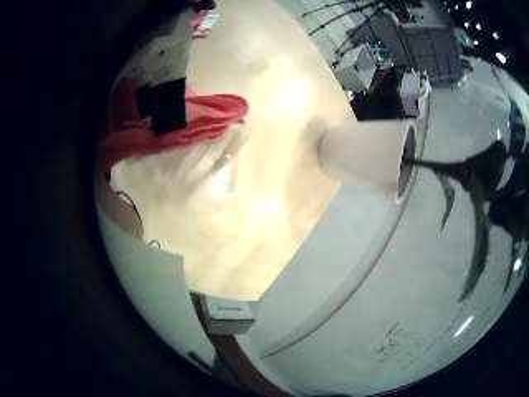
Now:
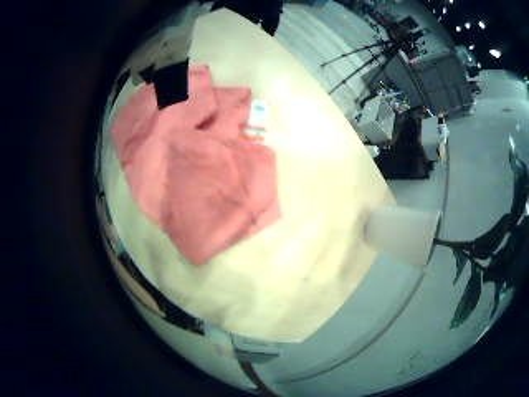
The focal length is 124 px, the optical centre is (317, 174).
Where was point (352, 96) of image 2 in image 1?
[332, 46]
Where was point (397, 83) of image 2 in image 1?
[383, 40]
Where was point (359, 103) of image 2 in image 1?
[339, 54]
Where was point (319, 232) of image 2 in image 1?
[251, 131]
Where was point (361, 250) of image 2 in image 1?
[315, 175]
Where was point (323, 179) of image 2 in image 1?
[260, 70]
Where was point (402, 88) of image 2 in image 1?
[388, 46]
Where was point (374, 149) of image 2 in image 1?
[347, 93]
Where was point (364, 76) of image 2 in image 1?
[349, 31]
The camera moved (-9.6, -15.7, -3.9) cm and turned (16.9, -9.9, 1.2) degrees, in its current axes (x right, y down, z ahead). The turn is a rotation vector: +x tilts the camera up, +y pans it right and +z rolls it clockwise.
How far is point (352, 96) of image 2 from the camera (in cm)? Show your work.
In image 1: (332, 46)
Lens distortion: too large to triangulate
Estimated depth: about 146.0 cm
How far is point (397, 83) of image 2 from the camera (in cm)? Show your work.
In image 1: (383, 40)
Lens distortion: too large to triangulate
Estimated depth: about 125.1 cm
